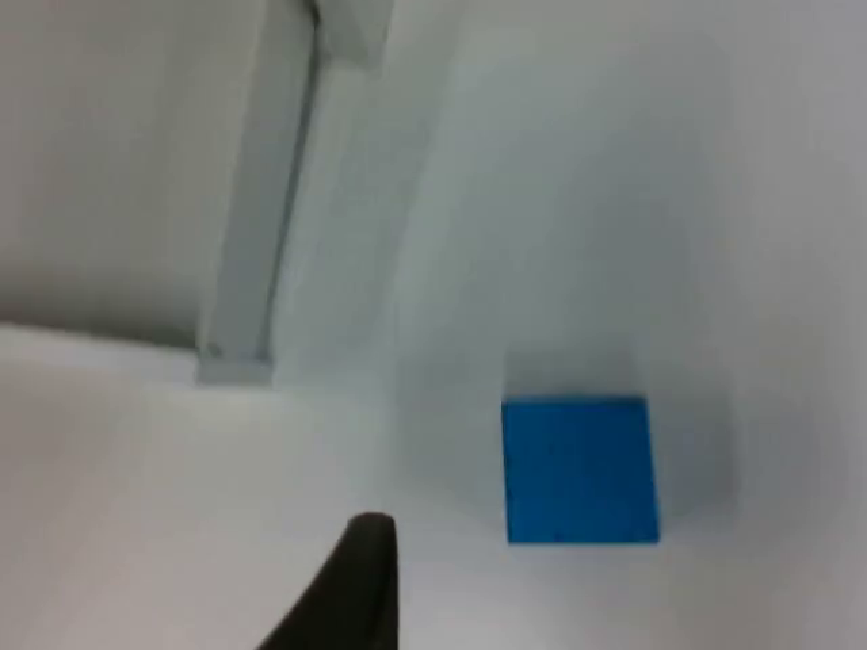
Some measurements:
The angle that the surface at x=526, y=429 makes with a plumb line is 88 deg.
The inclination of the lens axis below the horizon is 74 deg.
